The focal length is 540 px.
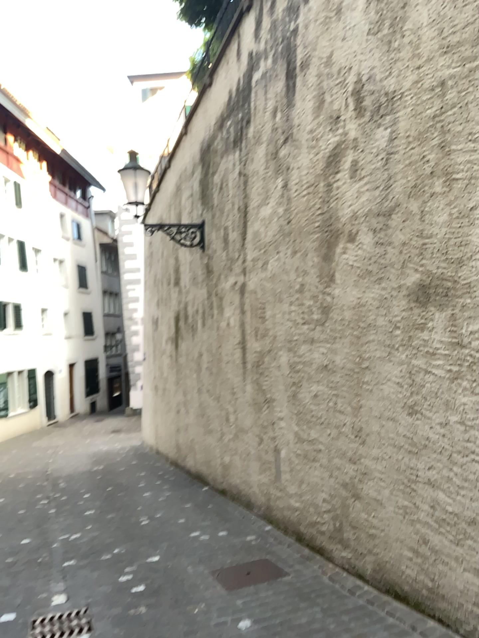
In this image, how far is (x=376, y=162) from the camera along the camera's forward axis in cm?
320

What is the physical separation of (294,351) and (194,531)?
1.84 m

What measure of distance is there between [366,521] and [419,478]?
685 mm

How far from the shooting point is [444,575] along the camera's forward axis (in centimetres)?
260

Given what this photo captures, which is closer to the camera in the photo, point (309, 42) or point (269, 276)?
point (309, 42)

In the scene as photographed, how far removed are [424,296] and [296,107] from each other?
235 centimetres

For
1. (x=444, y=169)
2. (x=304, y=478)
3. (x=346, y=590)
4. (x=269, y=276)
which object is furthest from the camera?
(x=269, y=276)

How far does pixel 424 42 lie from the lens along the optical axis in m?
2.77

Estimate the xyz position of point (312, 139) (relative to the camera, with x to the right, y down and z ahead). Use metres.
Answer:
(0.56, -1.32, 4.09)

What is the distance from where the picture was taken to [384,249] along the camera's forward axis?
311cm

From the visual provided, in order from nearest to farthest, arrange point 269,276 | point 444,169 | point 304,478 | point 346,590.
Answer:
point 444,169, point 346,590, point 304,478, point 269,276

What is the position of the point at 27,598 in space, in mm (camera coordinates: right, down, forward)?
(-1531, 2078, 3893)

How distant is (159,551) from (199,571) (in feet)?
1.89

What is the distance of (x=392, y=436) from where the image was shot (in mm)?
3053

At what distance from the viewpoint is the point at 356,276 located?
11.2 feet

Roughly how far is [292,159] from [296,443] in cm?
235

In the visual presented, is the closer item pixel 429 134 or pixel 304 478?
pixel 429 134

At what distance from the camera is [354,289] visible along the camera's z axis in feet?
11.3

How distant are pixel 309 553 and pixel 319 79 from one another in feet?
11.7

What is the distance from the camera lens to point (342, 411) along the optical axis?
3.62 m

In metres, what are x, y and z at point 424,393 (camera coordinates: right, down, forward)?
(0.96, 0.42, 2.77)

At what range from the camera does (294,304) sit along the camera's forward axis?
14.4 feet
